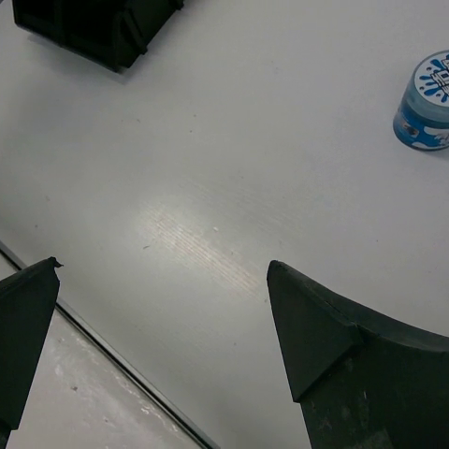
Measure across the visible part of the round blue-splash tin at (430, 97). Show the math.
Actual span ≈ 8.7 cm
Opposite edges: (430, 56), (430, 150)
Span in pixels = 150 - 56 = 94 px
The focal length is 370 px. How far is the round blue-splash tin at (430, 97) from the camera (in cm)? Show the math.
Depth = focal length · actual span / span in pixels = 370 · 8.7 / 94 = 34.2 cm
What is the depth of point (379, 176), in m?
0.374
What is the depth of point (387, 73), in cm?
40.8
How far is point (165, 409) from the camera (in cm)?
35.9
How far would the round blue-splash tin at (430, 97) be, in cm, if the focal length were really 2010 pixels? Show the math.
Depth = focal length · actual span / span in pixels = 2010 · 8.7 / 94 = 186.0 cm
